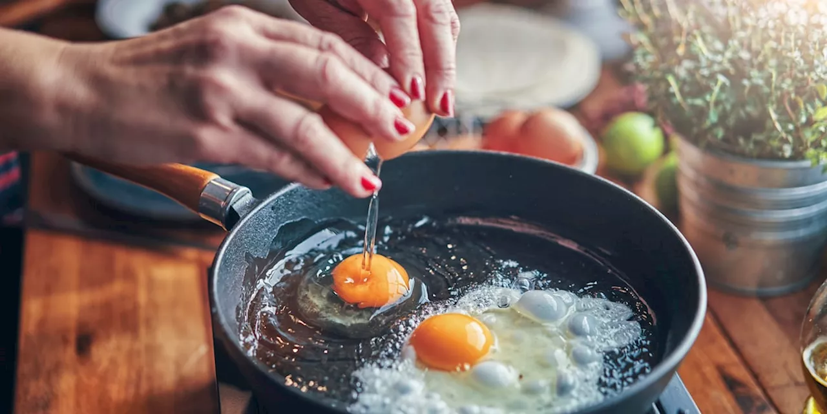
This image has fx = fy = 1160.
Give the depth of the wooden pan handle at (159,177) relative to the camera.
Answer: 0.700 meters
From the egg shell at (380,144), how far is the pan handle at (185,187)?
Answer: 0.134 meters
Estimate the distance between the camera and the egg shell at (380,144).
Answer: 0.628 meters
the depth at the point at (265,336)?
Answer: 0.664 meters
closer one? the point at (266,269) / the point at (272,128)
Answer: the point at (272,128)
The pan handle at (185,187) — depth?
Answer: 0.690 meters
